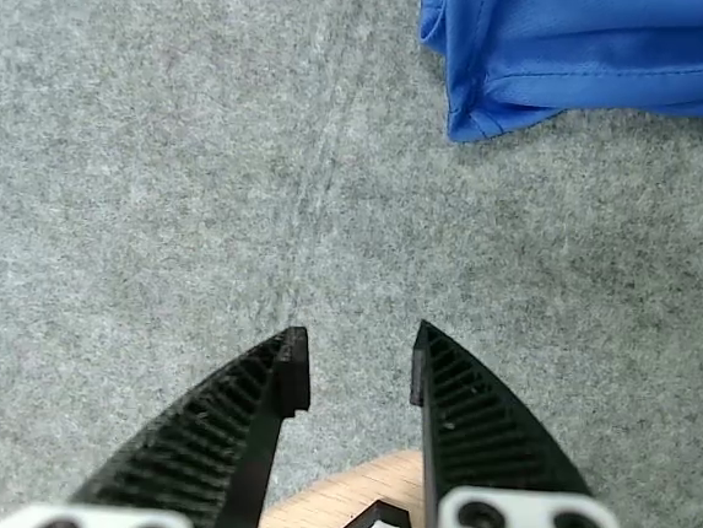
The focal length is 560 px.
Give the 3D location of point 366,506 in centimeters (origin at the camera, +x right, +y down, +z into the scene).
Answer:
(0.6, 9.8, 22.9)

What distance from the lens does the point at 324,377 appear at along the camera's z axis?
225 mm

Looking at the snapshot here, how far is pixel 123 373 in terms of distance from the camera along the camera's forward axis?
0.783 ft

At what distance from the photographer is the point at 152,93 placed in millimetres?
226

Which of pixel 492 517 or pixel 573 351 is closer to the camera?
pixel 492 517

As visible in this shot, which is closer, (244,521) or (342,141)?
(244,521)

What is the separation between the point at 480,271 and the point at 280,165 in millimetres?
89

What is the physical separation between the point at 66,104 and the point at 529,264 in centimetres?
20.0

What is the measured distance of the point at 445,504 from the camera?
7.7 cm

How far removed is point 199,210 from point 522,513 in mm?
183

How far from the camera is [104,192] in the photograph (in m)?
0.232

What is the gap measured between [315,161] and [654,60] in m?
0.120

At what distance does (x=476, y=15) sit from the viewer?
0.181 m

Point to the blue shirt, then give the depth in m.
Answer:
[588,25], 0.178 m

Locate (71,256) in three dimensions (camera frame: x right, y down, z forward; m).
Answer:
(-0.121, -0.003, 0.237)

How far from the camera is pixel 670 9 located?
0.171 metres

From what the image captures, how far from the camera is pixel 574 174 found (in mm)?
208
